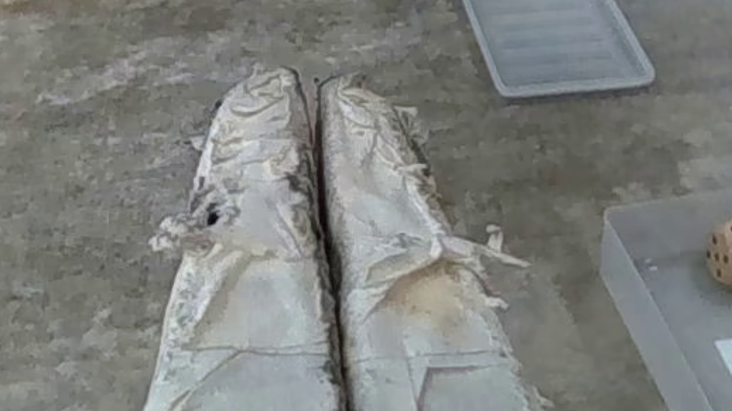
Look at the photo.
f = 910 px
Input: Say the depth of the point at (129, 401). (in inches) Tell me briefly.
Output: The point at (129, 401) has a depth from the camera of 31.8 inches.
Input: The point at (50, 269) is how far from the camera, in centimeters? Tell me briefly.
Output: From where the picture was taken, the point at (50, 269) is about 89.7 centimeters away.
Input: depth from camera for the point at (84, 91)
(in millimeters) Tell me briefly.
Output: The estimated depth of the point at (84, 91) from the camera is 1069 millimeters.
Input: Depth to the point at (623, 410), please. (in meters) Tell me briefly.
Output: Relative to the camera, the point at (623, 410) sits at a depth of 0.828 meters.
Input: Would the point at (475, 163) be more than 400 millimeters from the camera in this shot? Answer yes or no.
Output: Yes
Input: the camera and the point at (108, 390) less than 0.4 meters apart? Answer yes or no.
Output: No
